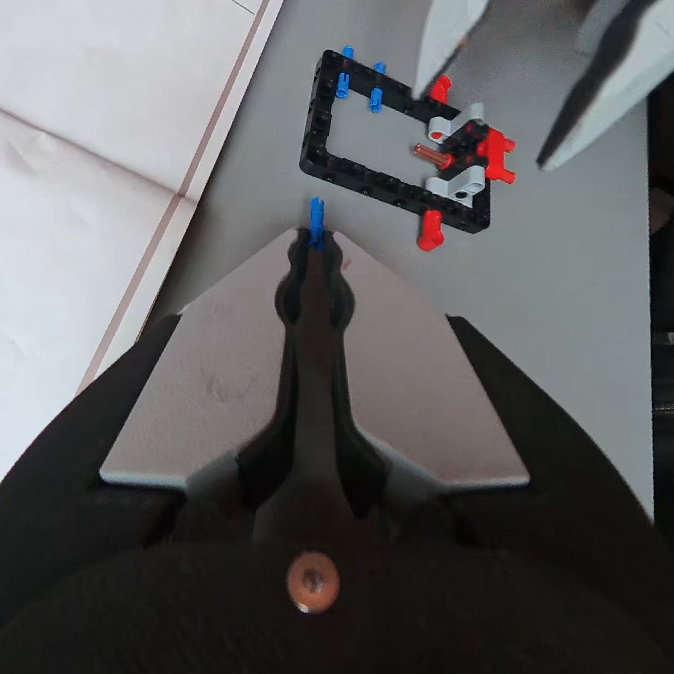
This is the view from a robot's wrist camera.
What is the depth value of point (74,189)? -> ~0.114m
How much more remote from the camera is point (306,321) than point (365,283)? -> ~0.050m
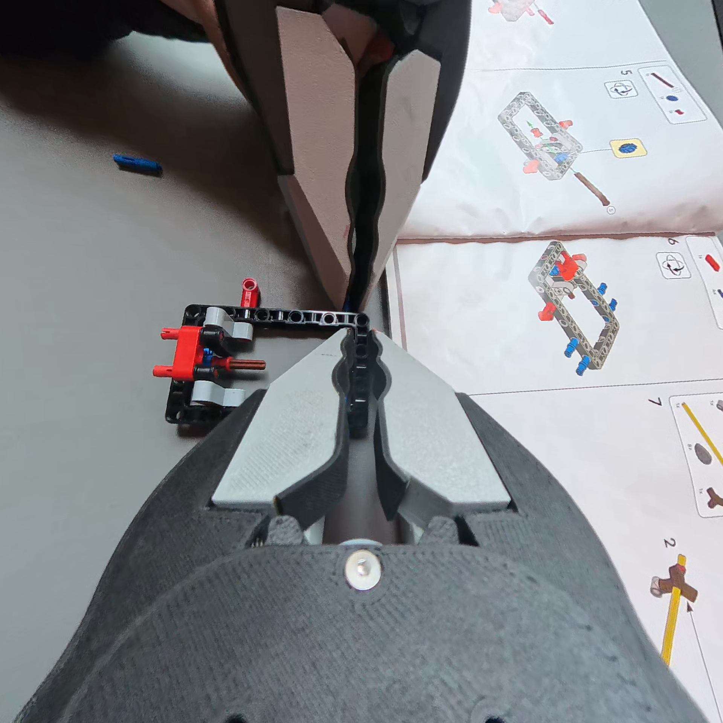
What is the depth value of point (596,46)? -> ~0.204m
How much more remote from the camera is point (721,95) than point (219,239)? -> ~0.040m
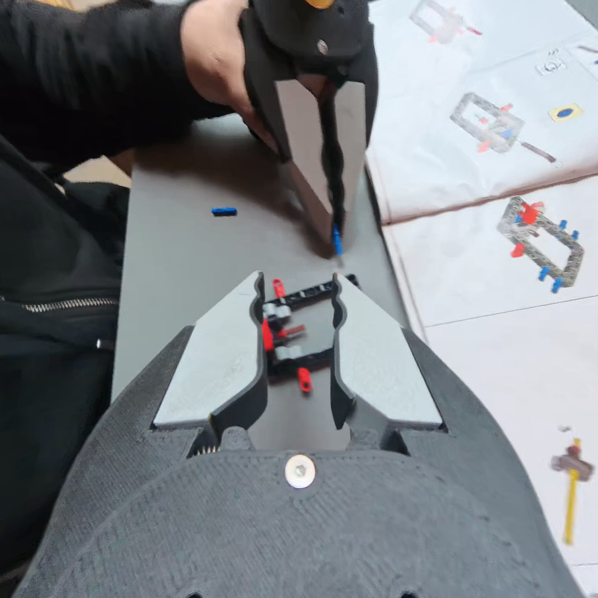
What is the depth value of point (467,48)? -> ~0.228m
